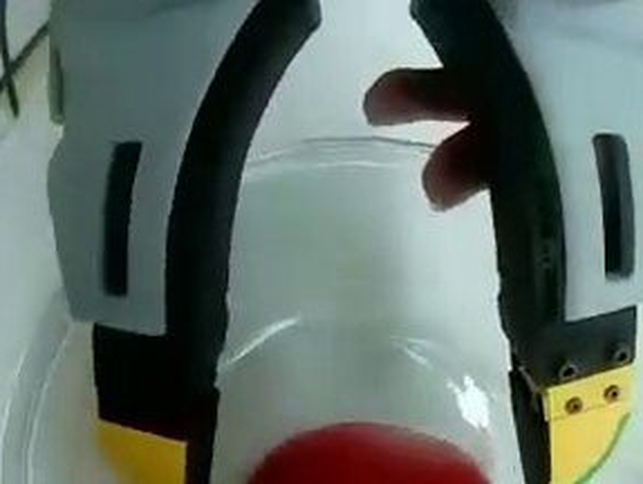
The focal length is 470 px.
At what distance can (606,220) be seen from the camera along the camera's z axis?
0.244ft

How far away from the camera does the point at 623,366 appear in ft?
0.267

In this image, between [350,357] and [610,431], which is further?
[350,357]

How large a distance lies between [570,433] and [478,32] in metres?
0.084

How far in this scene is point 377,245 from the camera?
0.184m

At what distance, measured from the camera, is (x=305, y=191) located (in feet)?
0.653

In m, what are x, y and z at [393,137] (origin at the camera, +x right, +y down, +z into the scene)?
(0.032, -0.050, 0.219)

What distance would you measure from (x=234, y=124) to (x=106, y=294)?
0.038m

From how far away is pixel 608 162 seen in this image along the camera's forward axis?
0.071 meters

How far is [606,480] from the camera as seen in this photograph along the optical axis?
0.131m

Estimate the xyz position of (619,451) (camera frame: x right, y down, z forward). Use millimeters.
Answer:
(109, 74, 137)

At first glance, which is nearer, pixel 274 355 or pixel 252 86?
pixel 252 86

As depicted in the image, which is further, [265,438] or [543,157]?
[265,438]

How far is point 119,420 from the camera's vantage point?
9.1 cm

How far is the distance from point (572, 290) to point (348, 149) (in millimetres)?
149

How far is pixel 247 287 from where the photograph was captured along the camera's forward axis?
17.3 cm

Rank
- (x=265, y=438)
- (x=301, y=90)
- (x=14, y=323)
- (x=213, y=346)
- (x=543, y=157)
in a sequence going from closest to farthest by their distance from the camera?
(x=543, y=157) < (x=213, y=346) < (x=265, y=438) < (x=14, y=323) < (x=301, y=90)

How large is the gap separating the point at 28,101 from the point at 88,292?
0.237 metres

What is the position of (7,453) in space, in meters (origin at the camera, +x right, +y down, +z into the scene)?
(-0.122, 0.069, 0.136)

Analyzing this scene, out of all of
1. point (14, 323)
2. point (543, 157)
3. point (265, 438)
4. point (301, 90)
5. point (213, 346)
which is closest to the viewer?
point (543, 157)

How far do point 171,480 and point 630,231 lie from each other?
0.355 feet

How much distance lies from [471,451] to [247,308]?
0.093m

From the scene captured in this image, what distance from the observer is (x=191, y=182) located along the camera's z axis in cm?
7.8
